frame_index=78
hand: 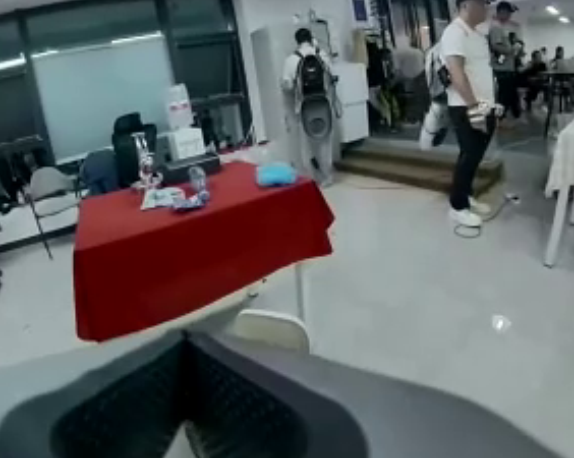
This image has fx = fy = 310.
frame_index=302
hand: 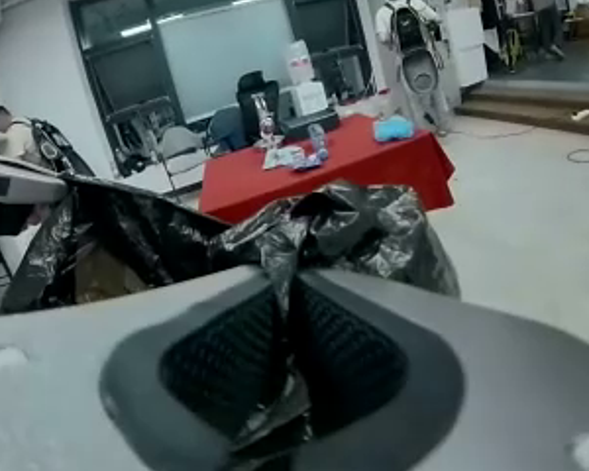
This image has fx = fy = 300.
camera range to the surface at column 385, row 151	3 ft
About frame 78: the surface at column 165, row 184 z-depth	4 ft
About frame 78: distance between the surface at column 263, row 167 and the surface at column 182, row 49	10 ft
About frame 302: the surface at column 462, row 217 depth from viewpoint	6 ft
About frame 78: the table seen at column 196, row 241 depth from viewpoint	3 ft
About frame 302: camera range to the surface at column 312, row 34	10 ft
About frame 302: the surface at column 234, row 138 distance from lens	9 ft
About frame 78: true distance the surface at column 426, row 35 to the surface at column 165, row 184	23 ft
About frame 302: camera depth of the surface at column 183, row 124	11 ft
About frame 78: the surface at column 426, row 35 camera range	19 ft
